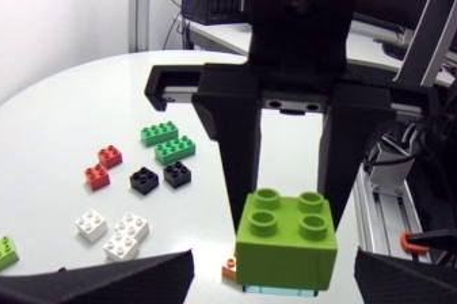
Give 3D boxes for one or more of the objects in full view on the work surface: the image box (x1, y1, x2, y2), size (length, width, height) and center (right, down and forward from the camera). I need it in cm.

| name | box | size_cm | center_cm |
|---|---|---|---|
| white toy brick | [75, 209, 107, 242] | [3.6, 3.3, 2.2] | [-18.0, 9.3, 36.3] |
| white toy brick | [115, 212, 149, 242] | [3.8, 2.6, 2.3] | [-11.9, 9.5, 36.6] |

